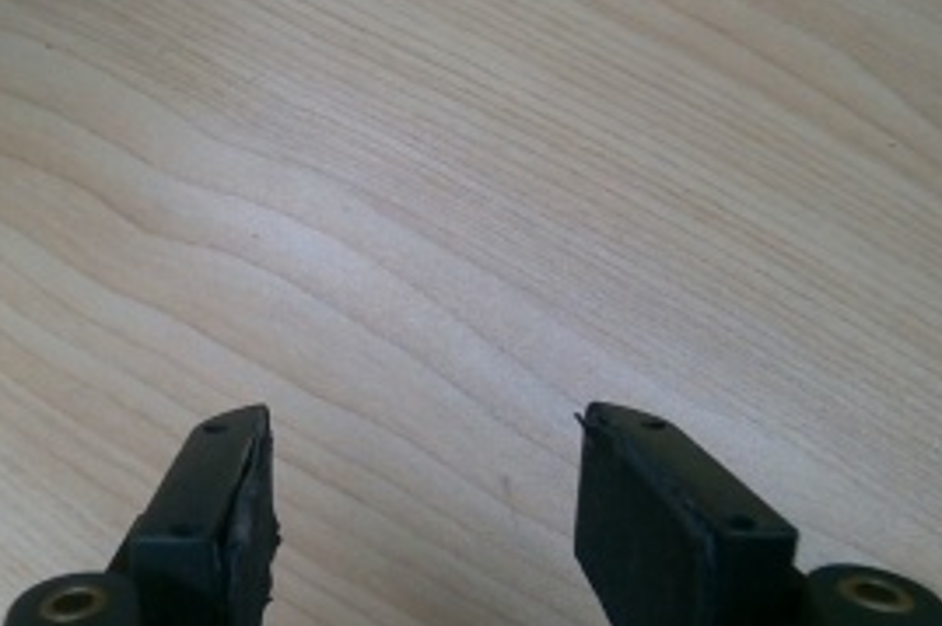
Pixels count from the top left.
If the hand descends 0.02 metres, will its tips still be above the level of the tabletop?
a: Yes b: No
a
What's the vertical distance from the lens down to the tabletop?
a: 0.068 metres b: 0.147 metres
b
